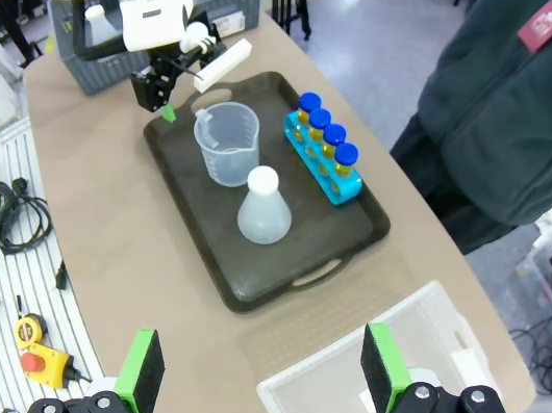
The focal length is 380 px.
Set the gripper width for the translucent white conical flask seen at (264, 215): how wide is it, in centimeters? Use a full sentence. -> For the translucent white conical flask seen at (264, 215), the width is 6.3 cm.
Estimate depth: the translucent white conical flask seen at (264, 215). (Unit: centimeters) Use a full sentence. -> The camera is separated from the translucent white conical flask seen at (264, 215) by 52.8 cm.
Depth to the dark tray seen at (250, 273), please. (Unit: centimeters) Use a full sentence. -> The estimated depth of the dark tray seen at (250, 273) from the camera is 57.4 cm.
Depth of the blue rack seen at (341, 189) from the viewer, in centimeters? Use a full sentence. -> The z-distance from the camera to the blue rack seen at (341, 189) is 56.3 cm.
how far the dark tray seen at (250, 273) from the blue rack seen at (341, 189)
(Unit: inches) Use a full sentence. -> The real-world distance between the dark tray seen at (250, 273) and the blue rack seen at (341, 189) is approximately 7.4 in.
